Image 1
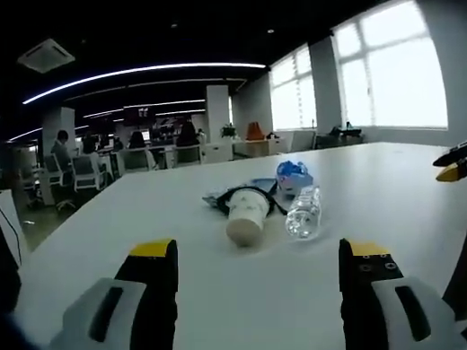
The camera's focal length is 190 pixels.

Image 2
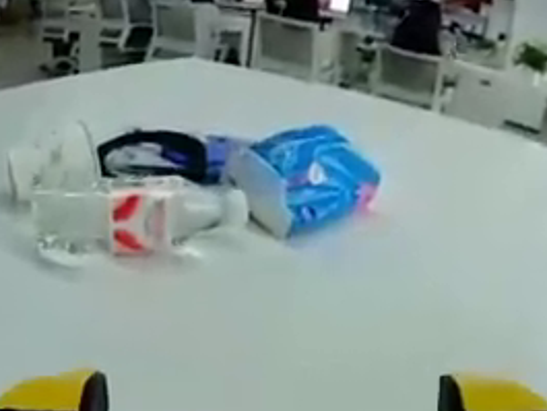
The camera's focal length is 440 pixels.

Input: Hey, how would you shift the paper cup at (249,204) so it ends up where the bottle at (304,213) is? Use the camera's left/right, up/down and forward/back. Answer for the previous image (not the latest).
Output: right: 8.6 centimeters, down: 0.7 centimeters and back: 3.1 centimeters
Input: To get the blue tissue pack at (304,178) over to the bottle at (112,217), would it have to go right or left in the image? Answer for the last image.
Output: left
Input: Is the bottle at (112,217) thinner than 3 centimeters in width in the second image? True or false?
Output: false
